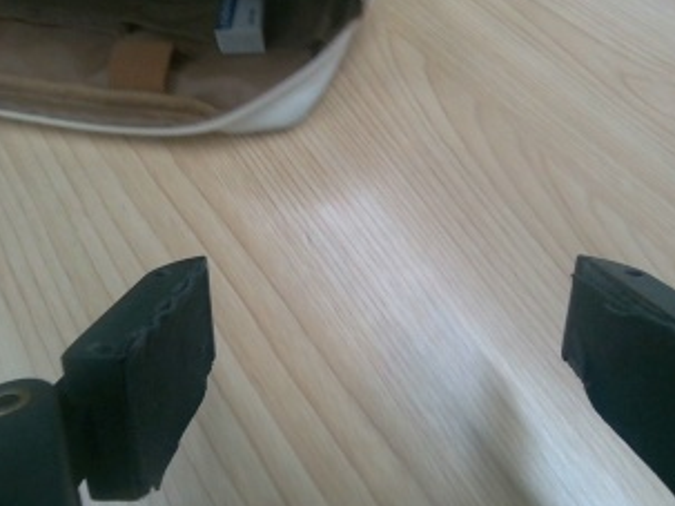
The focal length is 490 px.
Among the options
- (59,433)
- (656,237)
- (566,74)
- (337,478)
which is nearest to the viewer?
(59,433)

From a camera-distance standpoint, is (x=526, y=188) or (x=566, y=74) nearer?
(x=526, y=188)

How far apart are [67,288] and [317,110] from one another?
4.29 inches

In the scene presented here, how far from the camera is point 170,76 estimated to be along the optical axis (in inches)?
7.43

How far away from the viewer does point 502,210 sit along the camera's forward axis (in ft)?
0.523

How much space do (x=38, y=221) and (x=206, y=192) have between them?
6.2 centimetres

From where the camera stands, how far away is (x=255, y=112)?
171 mm

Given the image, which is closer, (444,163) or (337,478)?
(337,478)

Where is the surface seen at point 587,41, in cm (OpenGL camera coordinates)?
(9.9, 8.4, -18.9)

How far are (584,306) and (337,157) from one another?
4.28 inches

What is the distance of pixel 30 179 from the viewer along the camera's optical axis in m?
0.187

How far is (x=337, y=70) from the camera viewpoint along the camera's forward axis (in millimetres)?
195

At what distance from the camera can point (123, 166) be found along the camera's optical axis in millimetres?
185

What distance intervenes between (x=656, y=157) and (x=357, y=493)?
0.146m

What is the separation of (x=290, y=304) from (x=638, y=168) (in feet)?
0.410

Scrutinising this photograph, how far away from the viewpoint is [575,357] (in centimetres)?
9.2

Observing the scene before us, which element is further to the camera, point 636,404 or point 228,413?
point 228,413

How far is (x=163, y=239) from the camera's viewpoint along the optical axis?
0.168 m

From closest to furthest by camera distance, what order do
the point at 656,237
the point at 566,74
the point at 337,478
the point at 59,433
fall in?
the point at 59,433 → the point at 337,478 → the point at 656,237 → the point at 566,74

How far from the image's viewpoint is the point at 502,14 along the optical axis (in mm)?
201

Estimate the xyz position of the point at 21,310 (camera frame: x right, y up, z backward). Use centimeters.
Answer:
(-10.5, -1.9, -16.2)

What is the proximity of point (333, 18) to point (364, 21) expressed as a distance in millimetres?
33

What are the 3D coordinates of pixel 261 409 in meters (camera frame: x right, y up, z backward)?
(-0.022, -0.045, -0.139)
